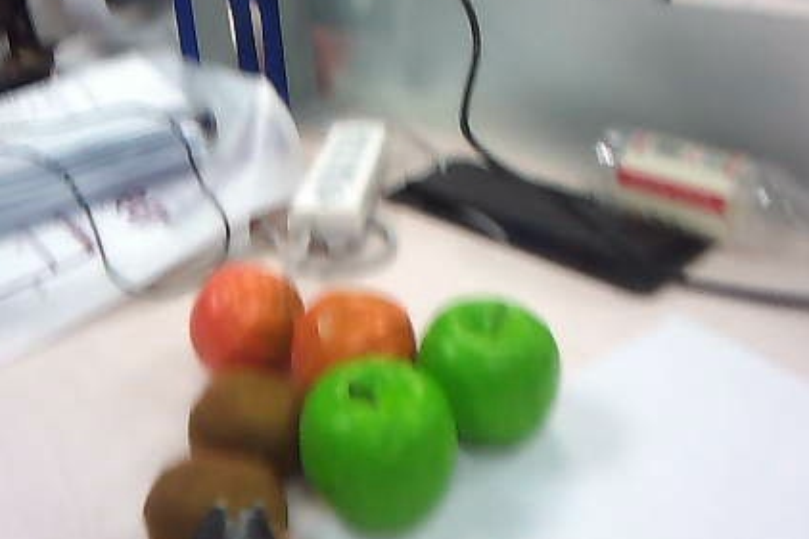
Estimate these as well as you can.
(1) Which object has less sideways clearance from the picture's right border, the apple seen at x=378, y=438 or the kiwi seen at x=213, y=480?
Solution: the apple
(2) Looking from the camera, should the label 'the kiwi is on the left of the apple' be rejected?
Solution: no
